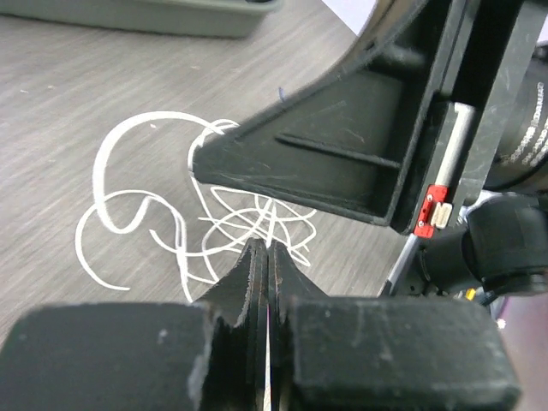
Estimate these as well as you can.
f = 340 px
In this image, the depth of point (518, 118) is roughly 12.3 centimetres.
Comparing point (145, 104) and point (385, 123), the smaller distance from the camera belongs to point (385, 123).
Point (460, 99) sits 12.4 centimetres from the camera.
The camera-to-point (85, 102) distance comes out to 30.5 centimetres.
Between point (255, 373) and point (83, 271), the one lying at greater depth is point (83, 271).
